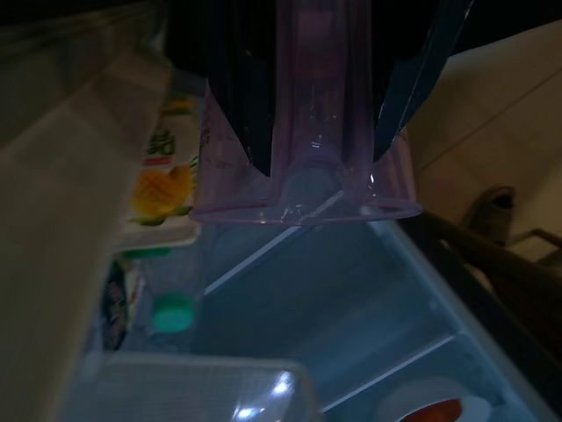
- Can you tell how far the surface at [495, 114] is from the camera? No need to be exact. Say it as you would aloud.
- Eight hundred fifty-nine millimetres
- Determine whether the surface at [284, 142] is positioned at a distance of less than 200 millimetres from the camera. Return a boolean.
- True
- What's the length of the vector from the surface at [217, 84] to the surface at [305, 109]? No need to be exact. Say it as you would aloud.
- Twenty-five millimetres
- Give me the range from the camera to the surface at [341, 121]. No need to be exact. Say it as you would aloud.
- Ninety-one millimetres
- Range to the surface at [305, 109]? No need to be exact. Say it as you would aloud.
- Eighty-nine millimetres
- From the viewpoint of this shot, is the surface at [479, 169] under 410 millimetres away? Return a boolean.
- False
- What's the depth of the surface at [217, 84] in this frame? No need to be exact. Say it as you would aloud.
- Seventy-three millimetres
